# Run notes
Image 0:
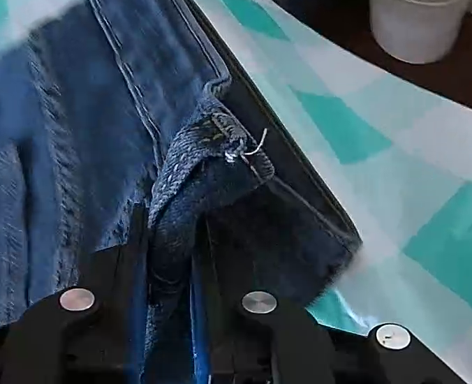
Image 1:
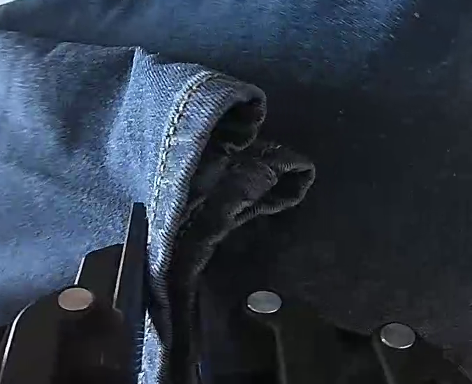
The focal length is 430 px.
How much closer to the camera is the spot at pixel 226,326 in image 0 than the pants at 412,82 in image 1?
3.9 cm.
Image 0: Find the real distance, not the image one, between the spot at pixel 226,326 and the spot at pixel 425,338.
12.5 cm.
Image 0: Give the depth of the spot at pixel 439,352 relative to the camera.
16.3 cm.
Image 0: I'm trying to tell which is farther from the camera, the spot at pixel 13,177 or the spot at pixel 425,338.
The spot at pixel 13,177.
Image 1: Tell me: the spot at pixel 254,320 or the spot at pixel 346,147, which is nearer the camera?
The spot at pixel 254,320.
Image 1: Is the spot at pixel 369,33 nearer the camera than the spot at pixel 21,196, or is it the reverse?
The spot at pixel 369,33.
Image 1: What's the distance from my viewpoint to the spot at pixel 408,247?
11.7 cm.
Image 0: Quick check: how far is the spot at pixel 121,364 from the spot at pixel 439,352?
14.7 cm.
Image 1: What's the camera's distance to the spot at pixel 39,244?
16.6 cm.
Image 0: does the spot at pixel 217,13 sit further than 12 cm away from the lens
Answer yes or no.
Yes.
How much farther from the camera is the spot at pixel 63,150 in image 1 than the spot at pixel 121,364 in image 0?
9.5 cm.
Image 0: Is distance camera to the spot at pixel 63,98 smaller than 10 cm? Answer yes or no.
No.
